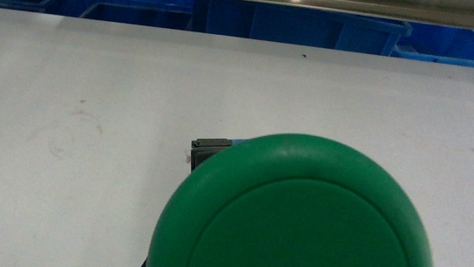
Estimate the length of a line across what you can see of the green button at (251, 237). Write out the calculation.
Actual size ~ 5.6 cm
Opposite edges: (152, 237), (427, 237)
Apparent size = 427 - 152 = 275 px
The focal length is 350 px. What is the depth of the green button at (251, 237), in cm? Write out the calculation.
Depth = focal length * actual size / apparent size = 350 * 5.6 / 275 = 7.1 cm
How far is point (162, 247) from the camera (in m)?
0.069
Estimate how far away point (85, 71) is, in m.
0.456
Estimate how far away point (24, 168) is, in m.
0.356
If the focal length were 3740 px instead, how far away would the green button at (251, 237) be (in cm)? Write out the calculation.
Depth = focal length * actual size / apparent size = 3740 * 5.6 / 275 = 76.2 cm
